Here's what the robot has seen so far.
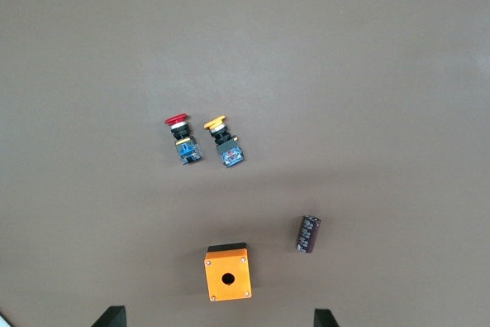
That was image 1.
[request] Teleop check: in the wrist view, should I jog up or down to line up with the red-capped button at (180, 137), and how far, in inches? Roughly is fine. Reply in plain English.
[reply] The vertical component of the red-capped button at (180, 137)'s offset from the gripper axis, in the wrist image, is 5 in up.
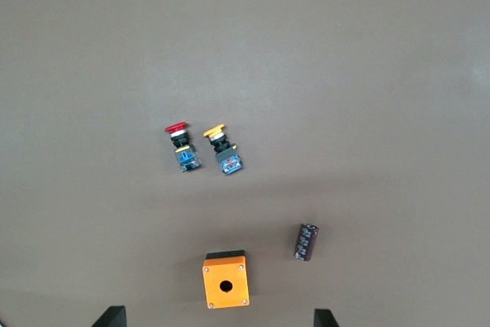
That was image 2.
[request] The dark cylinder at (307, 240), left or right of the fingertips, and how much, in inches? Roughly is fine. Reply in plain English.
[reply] The lateral offset of the dark cylinder at (307, 240) from the gripper fingertips is 5 in right.
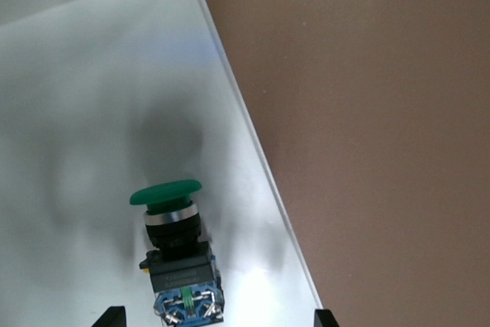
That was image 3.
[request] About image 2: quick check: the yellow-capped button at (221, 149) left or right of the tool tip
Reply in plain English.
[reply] Relative to the gripper, the yellow-capped button at (221, 149) is on the left.
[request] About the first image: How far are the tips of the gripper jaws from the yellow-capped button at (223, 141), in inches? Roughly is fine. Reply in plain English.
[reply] Distance from the fingertips to the yellow-capped button at (223, 141): 16 in.
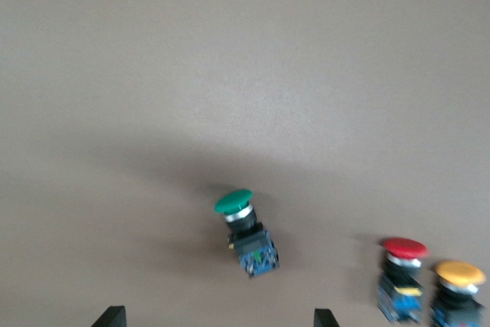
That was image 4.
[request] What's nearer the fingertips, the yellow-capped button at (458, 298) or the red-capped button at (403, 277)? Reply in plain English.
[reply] Checking the yellow-capped button at (458, 298) against the red-capped button at (403, 277), the one nearer my gripper is the red-capped button.
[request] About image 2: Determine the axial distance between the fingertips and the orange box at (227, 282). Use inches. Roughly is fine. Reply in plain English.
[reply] Along the gripper's pointing direction, the orange box at (227, 282) lies ahead of the fingertips by 15 in.
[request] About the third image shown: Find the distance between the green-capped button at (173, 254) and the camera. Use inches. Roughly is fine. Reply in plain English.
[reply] Along the camera's viewing axis, the green-capped button at (173, 254) is 8 in out.
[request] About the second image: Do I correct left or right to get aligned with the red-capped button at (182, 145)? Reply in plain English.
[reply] The lateral correction needed for the red-capped button at (182, 145) is to the left.
